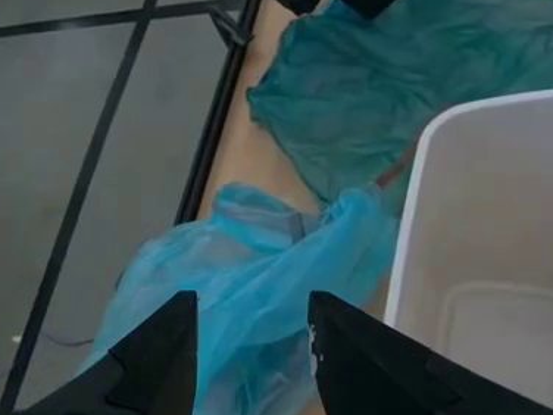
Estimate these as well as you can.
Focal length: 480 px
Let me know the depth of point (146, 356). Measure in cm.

Approx. 7.0 cm.

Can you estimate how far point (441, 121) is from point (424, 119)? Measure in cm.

Approx. 31.0 cm.

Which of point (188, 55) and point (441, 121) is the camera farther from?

Point (188, 55).

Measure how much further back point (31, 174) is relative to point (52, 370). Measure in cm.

Approx. 42.4 cm.

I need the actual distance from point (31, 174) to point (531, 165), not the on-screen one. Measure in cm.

Approx. 212.2 cm.

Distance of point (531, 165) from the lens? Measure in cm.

Approx. 29.2 cm.

